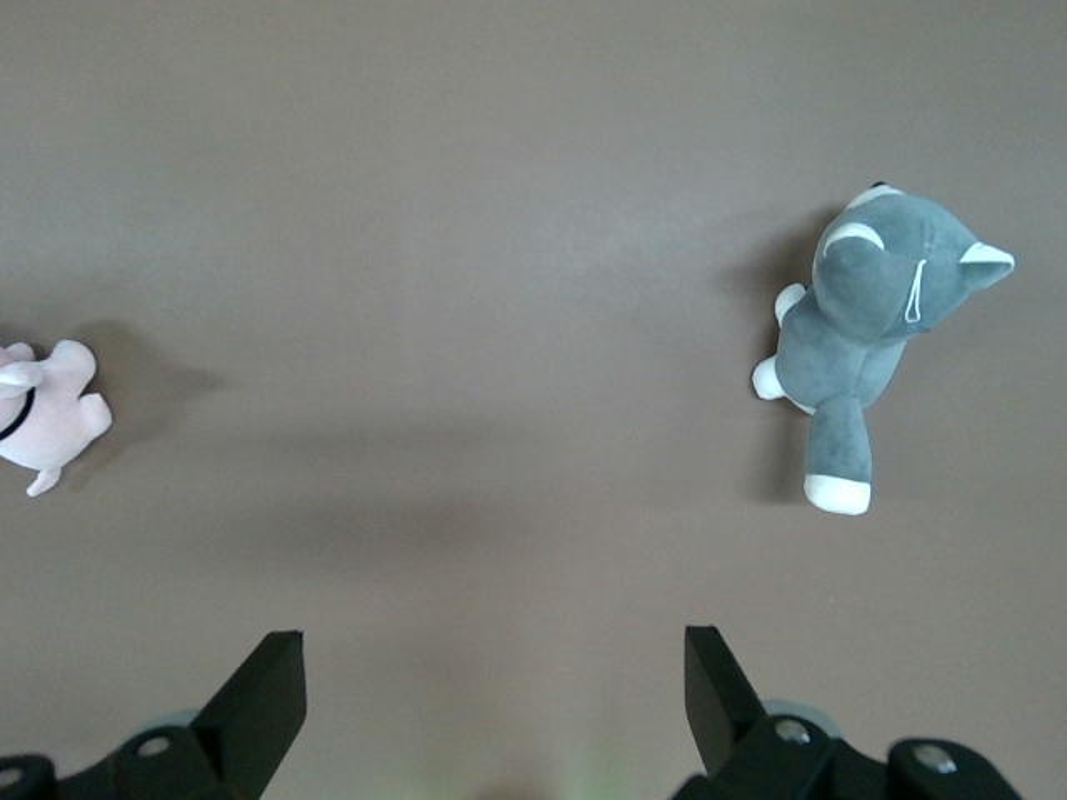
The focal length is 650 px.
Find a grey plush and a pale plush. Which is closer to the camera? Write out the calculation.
Grey plush: at (869, 315), depth ≈ 49.3 cm
Pale plush: at (47, 415), depth ≈ 56.8 cm
Depths: 49.3 < 56.8
Answer: grey plush
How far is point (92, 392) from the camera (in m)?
0.629
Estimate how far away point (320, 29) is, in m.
0.585
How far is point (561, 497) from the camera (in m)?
0.646
